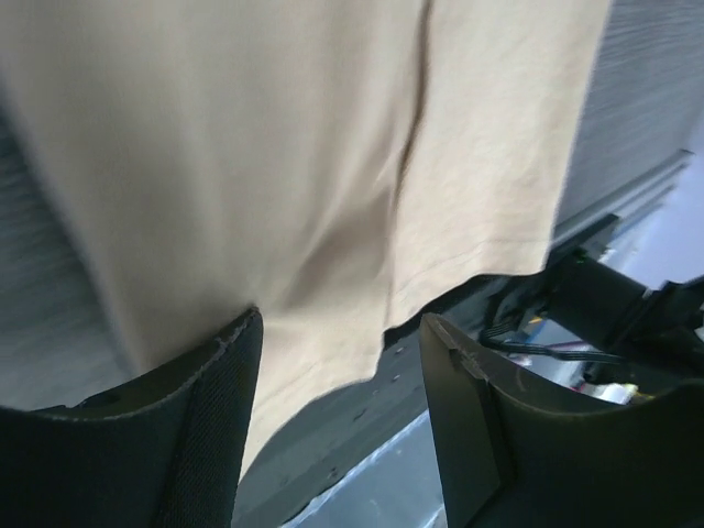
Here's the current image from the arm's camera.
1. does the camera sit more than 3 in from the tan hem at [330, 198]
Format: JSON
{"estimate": true}
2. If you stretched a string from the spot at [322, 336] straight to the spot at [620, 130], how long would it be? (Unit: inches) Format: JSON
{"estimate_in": 10.6}
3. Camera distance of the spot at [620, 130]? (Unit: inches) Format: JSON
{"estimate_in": 11.9}
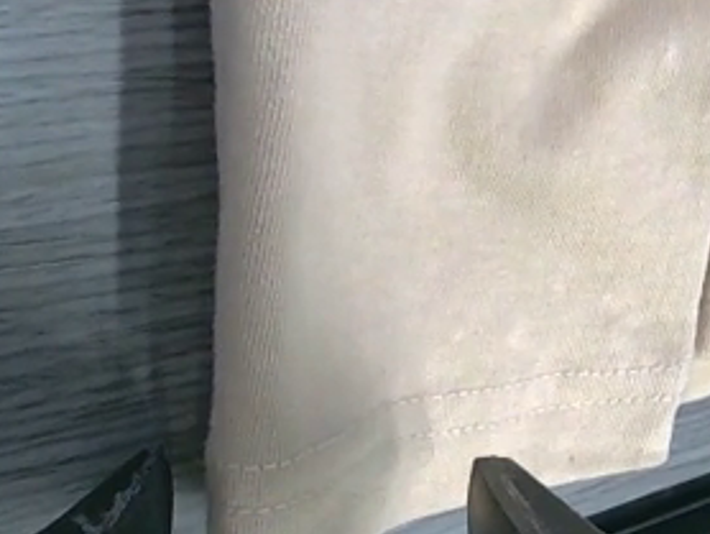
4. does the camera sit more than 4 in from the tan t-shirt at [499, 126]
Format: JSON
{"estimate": true}
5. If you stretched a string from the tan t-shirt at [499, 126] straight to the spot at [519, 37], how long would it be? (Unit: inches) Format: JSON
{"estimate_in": 0.6}
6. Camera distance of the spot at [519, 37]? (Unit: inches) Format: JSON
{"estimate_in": 6.4}
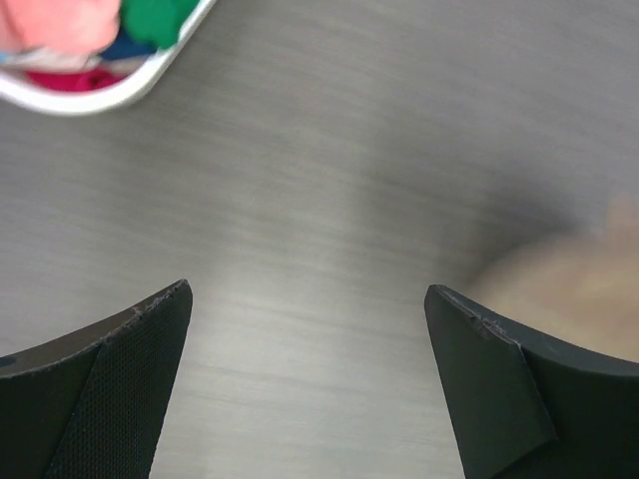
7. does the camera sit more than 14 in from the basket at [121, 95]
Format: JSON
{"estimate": false}
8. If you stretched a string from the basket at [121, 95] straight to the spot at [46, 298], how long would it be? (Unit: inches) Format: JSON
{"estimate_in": 7.8}
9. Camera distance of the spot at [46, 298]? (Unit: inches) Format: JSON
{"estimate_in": 13.5}
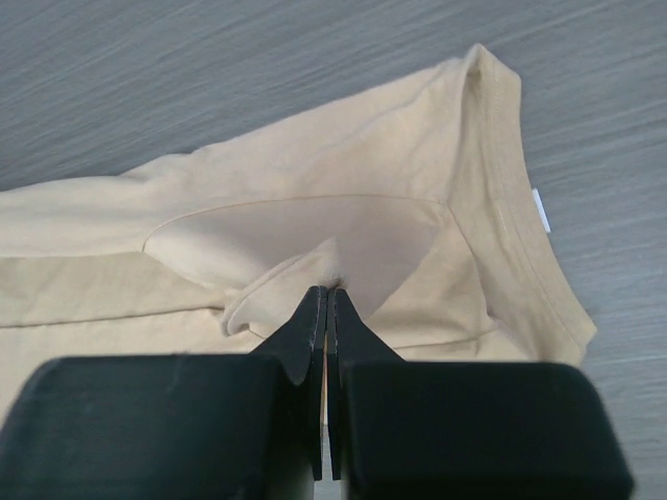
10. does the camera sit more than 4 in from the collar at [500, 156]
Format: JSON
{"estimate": true}
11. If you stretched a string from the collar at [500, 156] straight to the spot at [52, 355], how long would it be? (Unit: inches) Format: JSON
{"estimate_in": 17.5}
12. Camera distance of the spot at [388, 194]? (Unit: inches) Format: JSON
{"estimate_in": 11.7}
